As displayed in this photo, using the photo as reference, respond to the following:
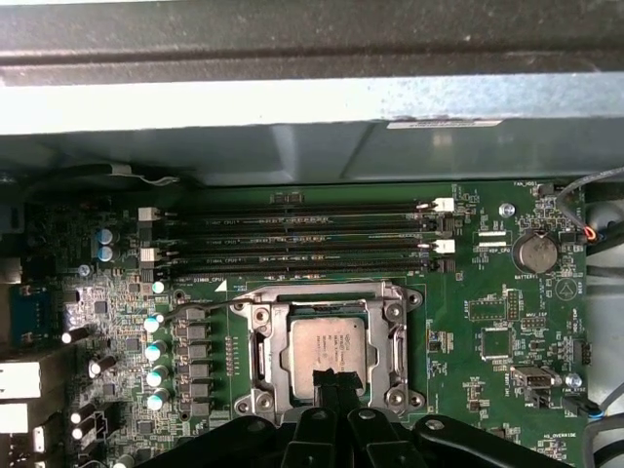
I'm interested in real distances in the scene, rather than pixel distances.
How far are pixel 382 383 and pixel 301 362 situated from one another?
0.144 ft

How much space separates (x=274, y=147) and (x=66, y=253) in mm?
145

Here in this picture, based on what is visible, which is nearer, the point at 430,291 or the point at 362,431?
the point at 362,431

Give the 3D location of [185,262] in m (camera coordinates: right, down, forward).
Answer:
(-0.068, 0.013, 0.206)

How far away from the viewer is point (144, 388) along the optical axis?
20.7cm

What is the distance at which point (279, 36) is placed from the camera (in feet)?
0.185

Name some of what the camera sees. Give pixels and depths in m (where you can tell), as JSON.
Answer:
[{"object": "grey case wall", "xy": [292, 117], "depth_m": 0.059}, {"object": "cpu cover", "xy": [276, 346], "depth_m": 0.200}, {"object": "thin wire lever", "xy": [195, 307]}, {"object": "coin battery", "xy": [535, 253], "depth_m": 0.202}]

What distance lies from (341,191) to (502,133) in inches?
3.92

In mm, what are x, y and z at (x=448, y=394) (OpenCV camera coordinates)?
(75, 85, 209)

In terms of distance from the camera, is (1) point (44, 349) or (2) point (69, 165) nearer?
(2) point (69, 165)

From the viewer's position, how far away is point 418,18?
56mm

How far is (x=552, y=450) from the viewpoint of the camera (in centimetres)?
21.1

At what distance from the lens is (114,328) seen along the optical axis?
0.207 metres

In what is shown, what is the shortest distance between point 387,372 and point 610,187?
170 millimetres

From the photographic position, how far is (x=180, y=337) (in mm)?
207

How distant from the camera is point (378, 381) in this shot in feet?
0.659

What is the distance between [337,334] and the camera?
0.199 meters
